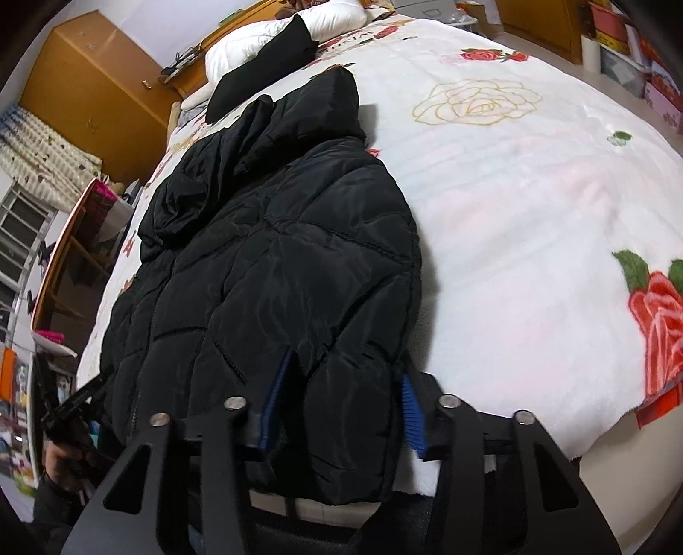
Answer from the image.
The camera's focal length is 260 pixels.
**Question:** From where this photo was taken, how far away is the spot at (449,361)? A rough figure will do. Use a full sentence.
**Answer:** The spot at (449,361) appears at a camera distance of 108 mm.

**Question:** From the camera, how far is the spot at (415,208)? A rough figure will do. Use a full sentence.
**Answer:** From the lens, the spot at (415,208) is about 163 mm away.

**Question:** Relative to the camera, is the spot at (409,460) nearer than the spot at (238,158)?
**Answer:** Yep

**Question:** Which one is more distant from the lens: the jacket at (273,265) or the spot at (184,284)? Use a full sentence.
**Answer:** Out of the jacket at (273,265) and the spot at (184,284), the one further from the camera is the spot at (184,284).

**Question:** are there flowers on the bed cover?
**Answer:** yes, there are roses on it

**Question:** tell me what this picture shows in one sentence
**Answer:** a black quilted jacket lies on a bed with a white, rose-patterned cover in a cluttered bedroom, seen from just behind a gripper's dark jaws.

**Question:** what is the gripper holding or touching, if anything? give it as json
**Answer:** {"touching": "the bottom edge of the black padded garment"}

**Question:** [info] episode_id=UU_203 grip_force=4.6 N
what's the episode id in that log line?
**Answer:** the episode id is UU_203.

